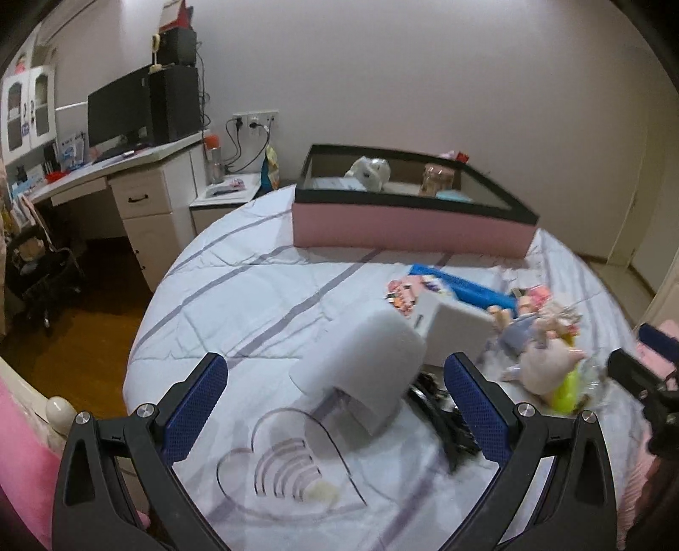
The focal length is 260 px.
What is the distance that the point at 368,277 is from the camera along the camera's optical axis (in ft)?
0.701

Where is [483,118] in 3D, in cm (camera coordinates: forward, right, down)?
(108.9, 85.0, -91.1)

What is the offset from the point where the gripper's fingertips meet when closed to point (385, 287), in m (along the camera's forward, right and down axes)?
(0.074, 0.042, -0.028)

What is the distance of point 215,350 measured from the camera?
147 millimetres

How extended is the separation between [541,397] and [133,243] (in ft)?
4.365

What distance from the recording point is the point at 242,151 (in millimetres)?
1193

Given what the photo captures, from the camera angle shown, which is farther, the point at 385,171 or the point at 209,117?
the point at 209,117

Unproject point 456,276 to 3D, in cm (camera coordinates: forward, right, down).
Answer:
(20.2, 10.3, -0.2)

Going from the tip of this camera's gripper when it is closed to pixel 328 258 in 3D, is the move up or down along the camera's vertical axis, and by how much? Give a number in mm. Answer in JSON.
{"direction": "up", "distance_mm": 53}

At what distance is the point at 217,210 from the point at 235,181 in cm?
17.6

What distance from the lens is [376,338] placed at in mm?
103

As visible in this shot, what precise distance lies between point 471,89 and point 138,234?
5.904 feet

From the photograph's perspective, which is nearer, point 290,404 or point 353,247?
point 290,404

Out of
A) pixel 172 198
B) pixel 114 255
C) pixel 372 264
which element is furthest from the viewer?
pixel 114 255

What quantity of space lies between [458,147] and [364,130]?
551 millimetres

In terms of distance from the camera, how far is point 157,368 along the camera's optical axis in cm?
13.1

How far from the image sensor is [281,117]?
1.110 meters

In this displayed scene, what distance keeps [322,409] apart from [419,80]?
1.449m

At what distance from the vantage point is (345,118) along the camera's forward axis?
1130 millimetres

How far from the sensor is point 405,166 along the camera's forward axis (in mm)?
407

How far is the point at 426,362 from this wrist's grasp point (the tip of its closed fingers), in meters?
0.059

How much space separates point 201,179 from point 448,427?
4.317 ft

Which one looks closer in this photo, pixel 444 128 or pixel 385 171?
pixel 385 171

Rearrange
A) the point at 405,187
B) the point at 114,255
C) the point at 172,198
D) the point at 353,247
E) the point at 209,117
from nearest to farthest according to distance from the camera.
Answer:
the point at 353,247
the point at 405,187
the point at 172,198
the point at 209,117
the point at 114,255

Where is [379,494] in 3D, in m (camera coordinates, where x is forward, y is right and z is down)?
(0.088, 0.021, 0.099)

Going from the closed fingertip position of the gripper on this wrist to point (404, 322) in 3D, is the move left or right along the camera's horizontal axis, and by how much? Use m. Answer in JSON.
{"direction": "right", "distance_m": 0.031}

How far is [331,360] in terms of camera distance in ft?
0.323
